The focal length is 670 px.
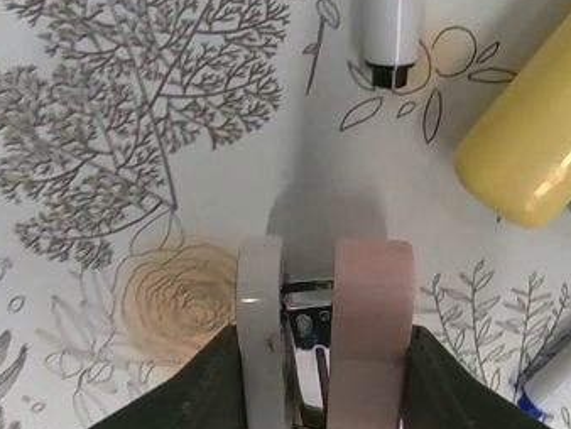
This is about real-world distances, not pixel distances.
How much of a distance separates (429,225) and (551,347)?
0.046m

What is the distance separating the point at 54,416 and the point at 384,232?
108 mm

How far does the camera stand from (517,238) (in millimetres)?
145

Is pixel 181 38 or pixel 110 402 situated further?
pixel 110 402

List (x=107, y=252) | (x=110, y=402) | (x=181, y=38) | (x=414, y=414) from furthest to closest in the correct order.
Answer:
(x=110, y=402) → (x=107, y=252) → (x=181, y=38) → (x=414, y=414)

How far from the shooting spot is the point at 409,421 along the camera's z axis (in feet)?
0.396

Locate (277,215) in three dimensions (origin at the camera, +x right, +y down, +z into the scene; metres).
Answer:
(-0.002, 0.000, 0.150)

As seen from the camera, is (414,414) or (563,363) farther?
(563,363)

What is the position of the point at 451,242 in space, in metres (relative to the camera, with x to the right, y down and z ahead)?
(0.038, 0.006, 0.148)

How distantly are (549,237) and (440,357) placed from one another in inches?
1.86

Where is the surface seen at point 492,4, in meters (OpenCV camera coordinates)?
(0.039, -0.040, 0.125)

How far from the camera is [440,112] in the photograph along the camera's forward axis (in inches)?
5.32

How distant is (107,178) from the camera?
0.498 ft

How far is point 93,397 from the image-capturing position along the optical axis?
18.2 cm

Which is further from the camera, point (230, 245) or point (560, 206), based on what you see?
point (230, 245)

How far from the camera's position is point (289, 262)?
155 mm

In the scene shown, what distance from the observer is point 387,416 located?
0.132 metres

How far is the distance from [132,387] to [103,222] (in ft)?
0.163

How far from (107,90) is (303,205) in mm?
48

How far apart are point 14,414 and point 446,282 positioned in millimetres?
126

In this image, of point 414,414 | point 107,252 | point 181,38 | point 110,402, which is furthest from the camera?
point 110,402

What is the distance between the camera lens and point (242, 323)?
127mm

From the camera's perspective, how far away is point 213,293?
162mm
